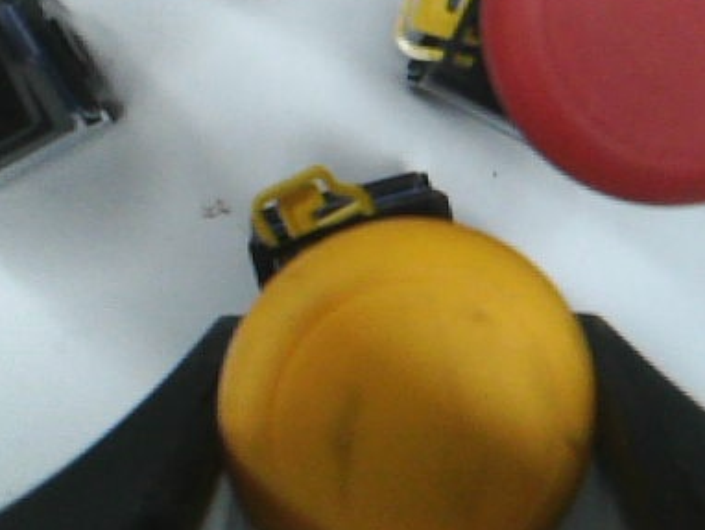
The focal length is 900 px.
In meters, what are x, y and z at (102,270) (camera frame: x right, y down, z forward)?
(-0.044, 0.001, 0.163)

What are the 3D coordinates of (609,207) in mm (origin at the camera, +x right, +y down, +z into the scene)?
(47, -10, 163)

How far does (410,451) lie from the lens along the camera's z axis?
0.09 meters

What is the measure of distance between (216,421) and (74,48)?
7.7 cm

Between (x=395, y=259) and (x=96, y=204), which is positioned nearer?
(x=395, y=259)

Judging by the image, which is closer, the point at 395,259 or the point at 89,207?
the point at 395,259

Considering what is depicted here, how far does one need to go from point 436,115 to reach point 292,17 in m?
0.03

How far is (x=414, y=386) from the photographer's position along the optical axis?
3.66 inches

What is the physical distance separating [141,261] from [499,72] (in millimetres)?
93

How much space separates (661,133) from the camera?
0.09 meters

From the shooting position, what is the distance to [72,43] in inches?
5.88

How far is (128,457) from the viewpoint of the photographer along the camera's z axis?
87 mm

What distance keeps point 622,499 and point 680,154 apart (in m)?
0.04

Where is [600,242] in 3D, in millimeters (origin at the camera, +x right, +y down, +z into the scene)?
(45, -4, 164)

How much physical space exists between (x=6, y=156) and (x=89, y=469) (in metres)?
0.06

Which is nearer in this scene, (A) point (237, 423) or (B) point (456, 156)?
(A) point (237, 423)

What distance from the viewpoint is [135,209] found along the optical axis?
0.528ft

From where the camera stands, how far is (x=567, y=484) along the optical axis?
0.10 m

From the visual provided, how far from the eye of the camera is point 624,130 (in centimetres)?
8.5

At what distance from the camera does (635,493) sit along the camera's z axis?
0.09 metres

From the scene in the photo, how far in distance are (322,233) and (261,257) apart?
0.034 ft
